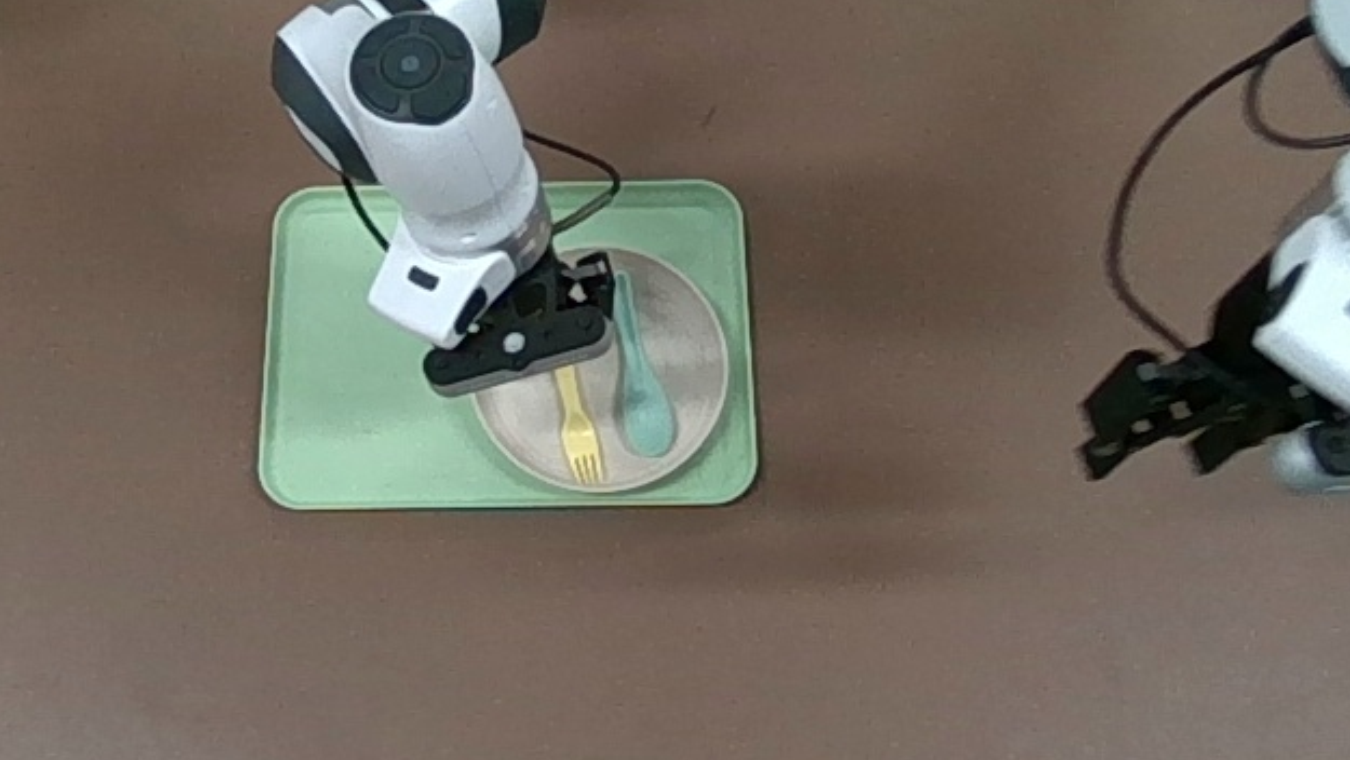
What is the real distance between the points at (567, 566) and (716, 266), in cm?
27.0
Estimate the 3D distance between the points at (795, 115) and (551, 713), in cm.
52.9
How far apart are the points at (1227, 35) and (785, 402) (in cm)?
51.5
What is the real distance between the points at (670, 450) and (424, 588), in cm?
21.3
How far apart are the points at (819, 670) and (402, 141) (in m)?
0.526
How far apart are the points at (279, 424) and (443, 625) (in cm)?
20.4
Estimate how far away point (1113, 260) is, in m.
1.152
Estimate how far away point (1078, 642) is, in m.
1.045
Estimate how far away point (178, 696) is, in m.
1.044
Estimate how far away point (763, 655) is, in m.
1.046
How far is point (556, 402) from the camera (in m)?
1.106
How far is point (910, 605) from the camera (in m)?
1.057
